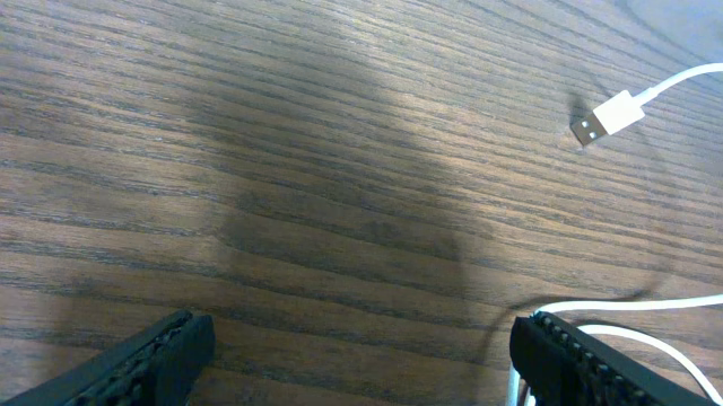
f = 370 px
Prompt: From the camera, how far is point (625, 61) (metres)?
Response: Roughly 0.211 metres.

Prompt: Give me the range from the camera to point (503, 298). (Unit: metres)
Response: I'd say 0.135 metres.

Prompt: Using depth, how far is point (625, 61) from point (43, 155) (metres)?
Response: 0.275 metres

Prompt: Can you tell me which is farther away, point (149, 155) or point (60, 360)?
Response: Point (149, 155).

